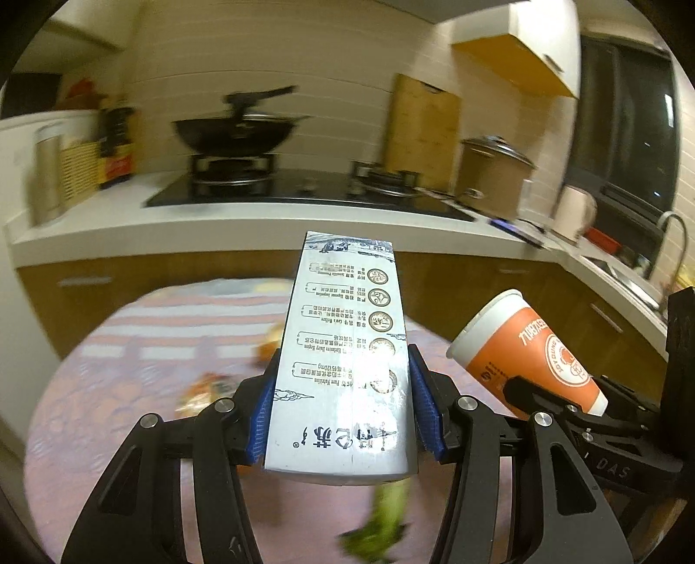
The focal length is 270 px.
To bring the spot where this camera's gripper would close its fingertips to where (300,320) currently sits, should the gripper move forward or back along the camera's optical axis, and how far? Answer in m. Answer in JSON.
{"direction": "back", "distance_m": 0.018}

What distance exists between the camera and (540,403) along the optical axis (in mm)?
109

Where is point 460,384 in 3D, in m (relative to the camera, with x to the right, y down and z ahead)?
(0.141, 0.122, 0.297)

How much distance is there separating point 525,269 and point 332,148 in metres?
0.758

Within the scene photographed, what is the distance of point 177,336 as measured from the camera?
0.899ft

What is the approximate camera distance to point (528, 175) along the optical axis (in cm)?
65.0

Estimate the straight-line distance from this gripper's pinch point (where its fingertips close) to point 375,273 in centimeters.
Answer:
4.6

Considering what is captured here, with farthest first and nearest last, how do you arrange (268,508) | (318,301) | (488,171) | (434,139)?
(434,139), (488,171), (268,508), (318,301)

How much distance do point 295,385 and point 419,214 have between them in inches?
19.94

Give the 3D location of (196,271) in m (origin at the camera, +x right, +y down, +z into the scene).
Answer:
(-0.241, -0.025, 0.377)

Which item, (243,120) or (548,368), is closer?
(548,368)

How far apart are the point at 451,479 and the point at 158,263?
0.481 meters

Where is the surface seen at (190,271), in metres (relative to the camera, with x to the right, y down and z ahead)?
(-0.250, -0.025, 0.373)

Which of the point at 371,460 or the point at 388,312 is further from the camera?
the point at 388,312

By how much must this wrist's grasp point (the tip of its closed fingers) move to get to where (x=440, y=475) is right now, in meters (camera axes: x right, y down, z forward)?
(0.088, 0.143, 0.065)

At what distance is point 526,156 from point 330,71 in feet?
3.291

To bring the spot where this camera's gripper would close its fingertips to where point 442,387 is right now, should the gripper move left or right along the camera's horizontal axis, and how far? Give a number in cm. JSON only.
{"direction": "right", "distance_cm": 3.4}

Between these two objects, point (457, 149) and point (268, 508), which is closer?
point (268, 508)

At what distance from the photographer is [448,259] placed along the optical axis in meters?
0.533

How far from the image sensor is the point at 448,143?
0.921 m

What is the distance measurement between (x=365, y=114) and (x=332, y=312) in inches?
37.58

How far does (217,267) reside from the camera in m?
0.386

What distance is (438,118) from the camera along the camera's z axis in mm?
864

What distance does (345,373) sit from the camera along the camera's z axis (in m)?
0.099

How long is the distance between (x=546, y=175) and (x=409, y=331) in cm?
126.0

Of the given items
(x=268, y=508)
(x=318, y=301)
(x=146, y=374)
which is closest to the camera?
(x=318, y=301)

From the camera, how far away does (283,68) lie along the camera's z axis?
2.136ft
